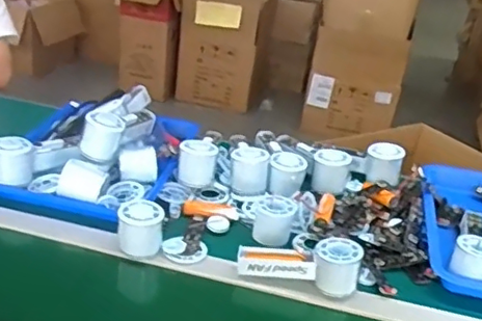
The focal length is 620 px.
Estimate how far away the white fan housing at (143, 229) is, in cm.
80.0
